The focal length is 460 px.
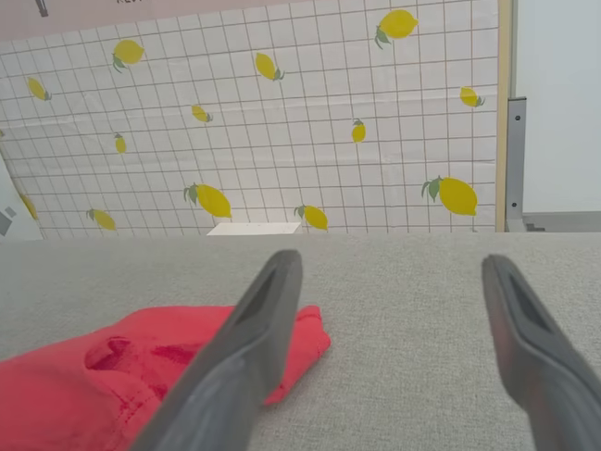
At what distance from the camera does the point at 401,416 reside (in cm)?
27.2

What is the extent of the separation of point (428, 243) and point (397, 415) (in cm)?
23.2

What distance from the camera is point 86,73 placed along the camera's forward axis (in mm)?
1117

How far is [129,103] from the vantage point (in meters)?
1.115

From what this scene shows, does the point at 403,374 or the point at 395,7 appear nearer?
the point at 403,374

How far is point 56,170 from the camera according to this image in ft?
4.215

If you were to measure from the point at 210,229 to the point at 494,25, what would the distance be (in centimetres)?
80.2

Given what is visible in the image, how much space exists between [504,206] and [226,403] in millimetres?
944

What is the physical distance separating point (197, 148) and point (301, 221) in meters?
0.292

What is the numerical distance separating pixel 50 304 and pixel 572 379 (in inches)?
19.88

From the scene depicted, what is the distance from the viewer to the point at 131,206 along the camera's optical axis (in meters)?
1.259

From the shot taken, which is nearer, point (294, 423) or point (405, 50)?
point (294, 423)

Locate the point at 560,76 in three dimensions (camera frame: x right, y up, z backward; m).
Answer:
(0.547, 0.316, -0.891)

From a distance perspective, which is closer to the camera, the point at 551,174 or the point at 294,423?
the point at 294,423

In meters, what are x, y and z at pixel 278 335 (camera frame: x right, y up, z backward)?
(-0.004, -0.021, -0.091)

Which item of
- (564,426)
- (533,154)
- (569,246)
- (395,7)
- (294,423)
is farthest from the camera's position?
(533,154)

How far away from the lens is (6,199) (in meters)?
1.398

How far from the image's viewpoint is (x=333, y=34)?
2.918 feet

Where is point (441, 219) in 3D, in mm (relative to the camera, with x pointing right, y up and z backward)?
(311, 14, -977)

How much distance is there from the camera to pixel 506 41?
30.91 inches

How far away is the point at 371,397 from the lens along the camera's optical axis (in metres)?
0.289

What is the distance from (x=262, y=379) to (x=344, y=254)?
0.391 m

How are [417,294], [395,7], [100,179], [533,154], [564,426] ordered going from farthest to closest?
1. [100,179]
2. [533,154]
3. [395,7]
4. [417,294]
5. [564,426]
